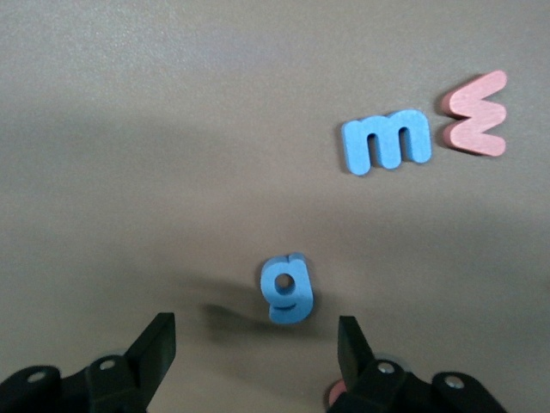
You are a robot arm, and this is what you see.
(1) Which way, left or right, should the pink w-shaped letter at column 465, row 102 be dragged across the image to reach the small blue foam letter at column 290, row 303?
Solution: left
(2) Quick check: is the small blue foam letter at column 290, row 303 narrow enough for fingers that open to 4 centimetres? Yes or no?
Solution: Yes.
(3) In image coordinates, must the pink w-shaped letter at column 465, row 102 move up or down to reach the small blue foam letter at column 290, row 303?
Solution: down
